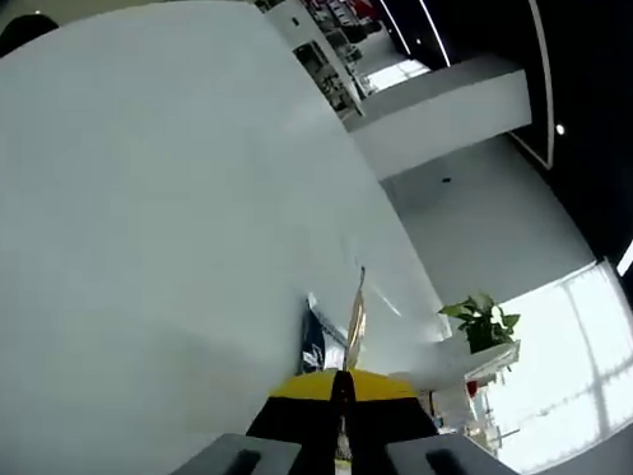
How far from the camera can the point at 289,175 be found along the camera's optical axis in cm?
32.0

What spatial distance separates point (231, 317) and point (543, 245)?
3010 millimetres

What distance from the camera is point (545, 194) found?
2.234 meters

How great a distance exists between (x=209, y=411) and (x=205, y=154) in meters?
0.178

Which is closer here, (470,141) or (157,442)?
(157,442)

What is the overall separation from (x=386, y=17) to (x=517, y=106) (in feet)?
14.226

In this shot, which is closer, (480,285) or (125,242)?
(125,242)

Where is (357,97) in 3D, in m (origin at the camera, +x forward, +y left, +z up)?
(2.176, -0.344, 1.267)

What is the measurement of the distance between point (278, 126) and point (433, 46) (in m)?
5.771

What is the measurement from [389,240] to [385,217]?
122 millimetres

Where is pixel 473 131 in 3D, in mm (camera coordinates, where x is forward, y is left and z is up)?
(2279, -1586, 1113)

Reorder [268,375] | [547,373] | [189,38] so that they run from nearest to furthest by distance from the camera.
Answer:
1. [268,375]
2. [189,38]
3. [547,373]

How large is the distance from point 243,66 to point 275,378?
1.225 feet

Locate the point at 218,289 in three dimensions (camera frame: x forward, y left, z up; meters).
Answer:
(0.160, 0.062, -0.032)

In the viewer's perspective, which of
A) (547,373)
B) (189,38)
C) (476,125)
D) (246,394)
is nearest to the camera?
(246,394)

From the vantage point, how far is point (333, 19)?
9.759ft

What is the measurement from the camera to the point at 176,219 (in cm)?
14.9

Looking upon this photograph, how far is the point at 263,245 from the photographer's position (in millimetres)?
222

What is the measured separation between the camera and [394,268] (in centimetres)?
66.9

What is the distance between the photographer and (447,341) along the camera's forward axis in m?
0.986

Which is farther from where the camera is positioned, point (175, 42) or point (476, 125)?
point (476, 125)

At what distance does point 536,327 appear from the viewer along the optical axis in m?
1.732

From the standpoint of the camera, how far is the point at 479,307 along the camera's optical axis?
0.959m
